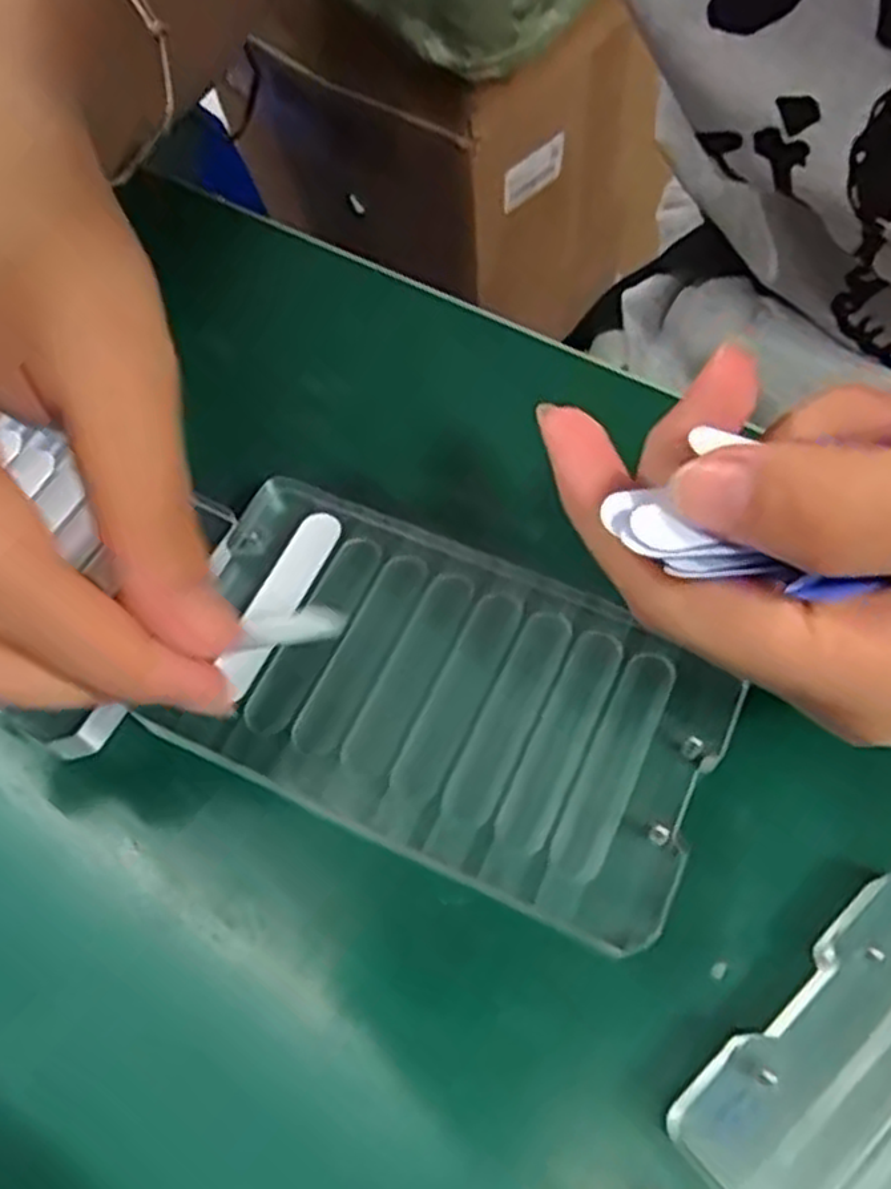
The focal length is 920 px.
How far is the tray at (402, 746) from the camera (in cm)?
20.5
